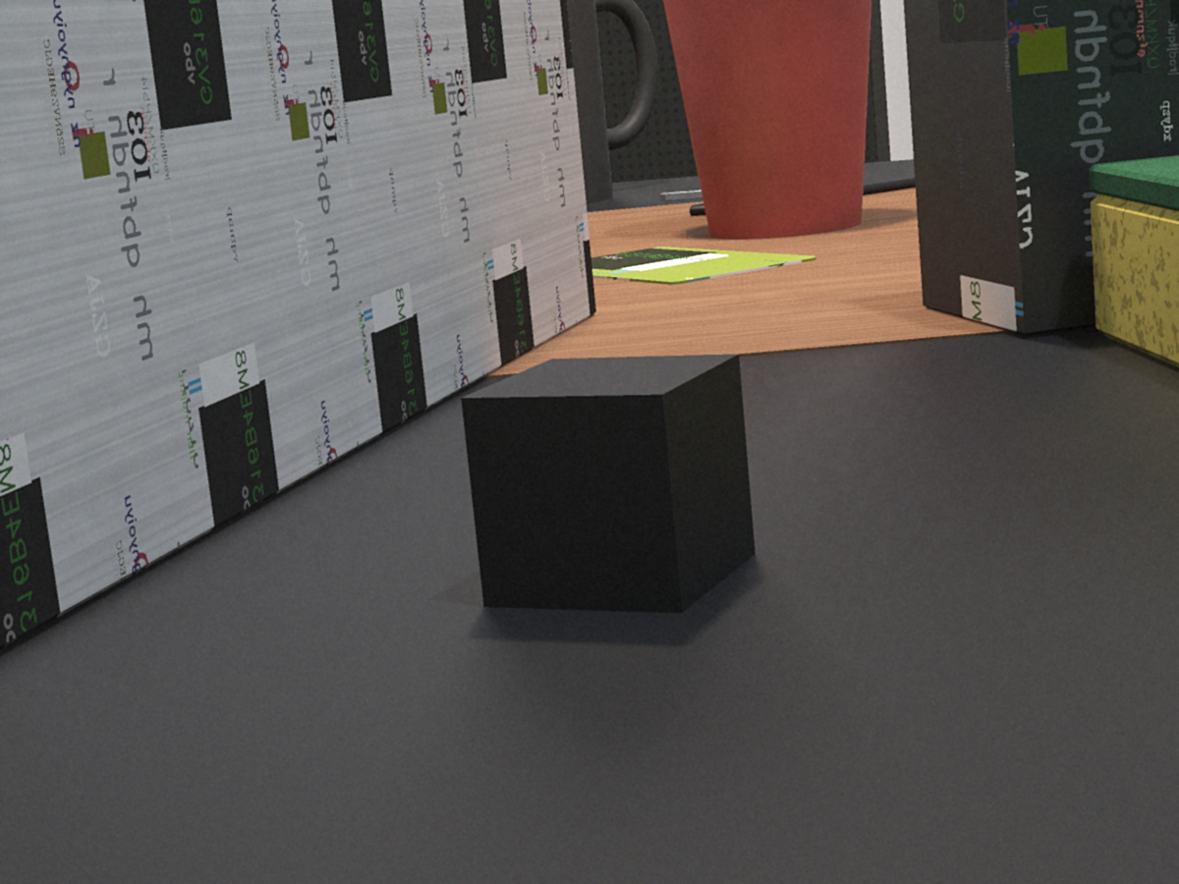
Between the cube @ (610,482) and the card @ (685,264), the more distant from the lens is the card.
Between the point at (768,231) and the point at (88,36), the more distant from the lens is the point at (768,231).
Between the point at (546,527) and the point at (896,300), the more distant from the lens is the point at (896,300).
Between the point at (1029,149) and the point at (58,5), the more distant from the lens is the point at (1029,149).
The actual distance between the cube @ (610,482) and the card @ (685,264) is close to 374 mm.
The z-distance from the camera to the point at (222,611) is 287 mm.
